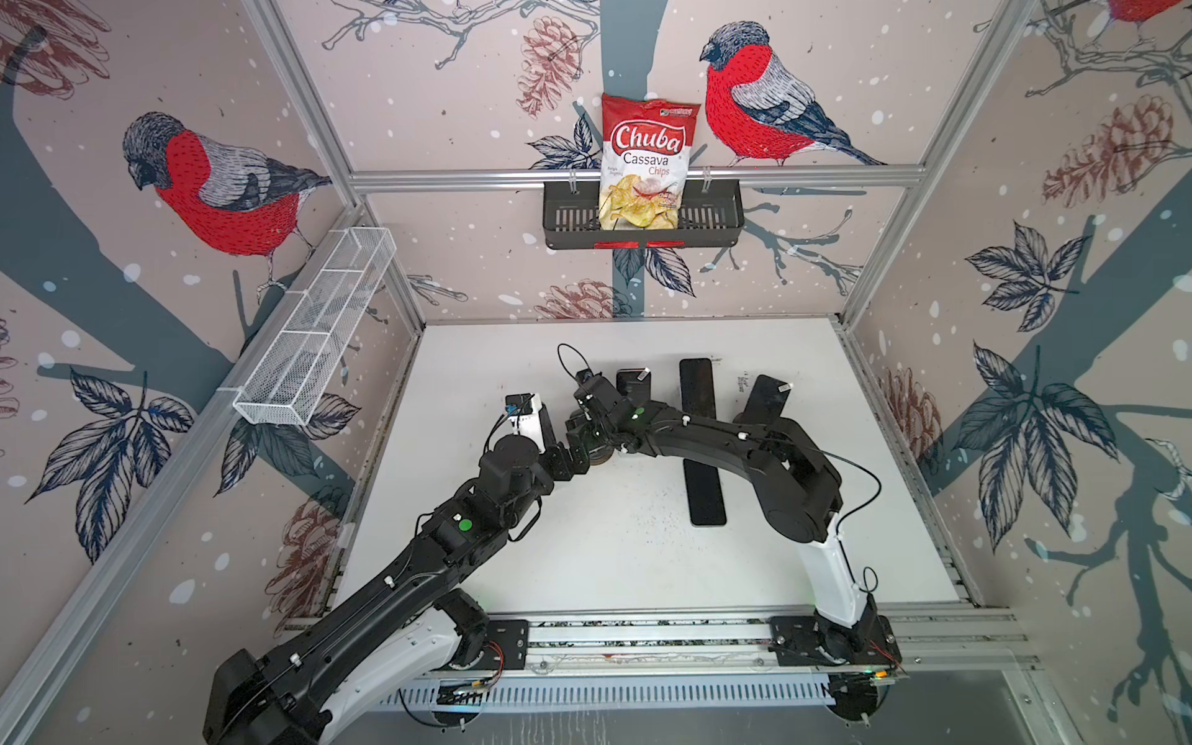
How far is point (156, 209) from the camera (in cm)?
57.8
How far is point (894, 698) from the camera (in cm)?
69.8
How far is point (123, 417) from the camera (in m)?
0.533
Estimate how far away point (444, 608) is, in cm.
64.8
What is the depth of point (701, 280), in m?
1.203
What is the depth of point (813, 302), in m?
1.238
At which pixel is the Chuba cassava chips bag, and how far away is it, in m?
(644, 141), 0.842 m
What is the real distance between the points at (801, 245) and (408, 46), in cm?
92.7
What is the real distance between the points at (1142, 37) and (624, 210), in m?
0.723
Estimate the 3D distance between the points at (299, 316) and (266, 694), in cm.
57.1
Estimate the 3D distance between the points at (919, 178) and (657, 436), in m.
0.809
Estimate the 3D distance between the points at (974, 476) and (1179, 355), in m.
0.387
